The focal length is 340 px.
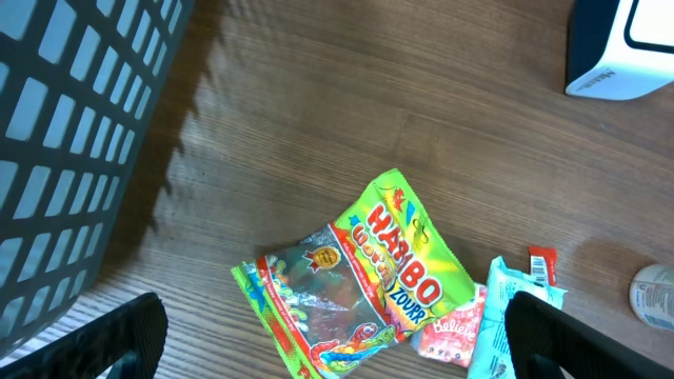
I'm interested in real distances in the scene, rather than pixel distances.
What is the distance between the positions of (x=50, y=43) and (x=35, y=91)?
22 mm

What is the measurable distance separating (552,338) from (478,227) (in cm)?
28.4

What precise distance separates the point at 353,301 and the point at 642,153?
36.0cm

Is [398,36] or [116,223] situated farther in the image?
[398,36]

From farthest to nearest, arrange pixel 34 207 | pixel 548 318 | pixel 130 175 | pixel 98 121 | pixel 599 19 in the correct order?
pixel 599 19 > pixel 130 175 > pixel 98 121 > pixel 34 207 > pixel 548 318

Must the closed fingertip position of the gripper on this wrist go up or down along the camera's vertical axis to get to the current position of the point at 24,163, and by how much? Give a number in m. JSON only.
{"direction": "up", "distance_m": 0.046}

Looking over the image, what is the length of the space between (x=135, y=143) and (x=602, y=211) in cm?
46.1

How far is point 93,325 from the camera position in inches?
2.85

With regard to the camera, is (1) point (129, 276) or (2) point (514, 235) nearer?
(1) point (129, 276)

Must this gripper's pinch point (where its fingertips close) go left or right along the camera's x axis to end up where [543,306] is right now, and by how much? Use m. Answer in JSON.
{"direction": "right", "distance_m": 0.050}

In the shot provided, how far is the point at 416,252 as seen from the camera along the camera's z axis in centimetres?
29.6

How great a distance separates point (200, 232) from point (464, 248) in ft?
0.834

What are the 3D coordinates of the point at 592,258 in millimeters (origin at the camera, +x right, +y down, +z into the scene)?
(269, 72, 357)

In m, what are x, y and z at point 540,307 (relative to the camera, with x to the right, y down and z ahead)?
(0.049, 0.028, 0.081)

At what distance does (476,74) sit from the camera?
0.353m

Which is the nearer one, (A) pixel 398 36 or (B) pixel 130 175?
(B) pixel 130 175

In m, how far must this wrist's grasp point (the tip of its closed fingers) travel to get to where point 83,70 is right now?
0.182

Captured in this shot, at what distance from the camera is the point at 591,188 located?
1.187ft

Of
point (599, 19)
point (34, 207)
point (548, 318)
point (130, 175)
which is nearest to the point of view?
point (548, 318)

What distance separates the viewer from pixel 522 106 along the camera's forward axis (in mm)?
357

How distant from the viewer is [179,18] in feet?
0.923

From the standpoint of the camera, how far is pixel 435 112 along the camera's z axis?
0.345m

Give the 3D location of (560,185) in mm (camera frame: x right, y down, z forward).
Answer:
(235, -5, 358)

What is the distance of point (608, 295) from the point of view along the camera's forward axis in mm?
357

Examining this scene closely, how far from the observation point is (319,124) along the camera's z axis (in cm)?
33.0

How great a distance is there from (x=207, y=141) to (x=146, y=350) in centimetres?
25.6

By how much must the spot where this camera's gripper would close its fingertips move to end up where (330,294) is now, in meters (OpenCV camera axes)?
(-0.006, 0.052, 0.188)
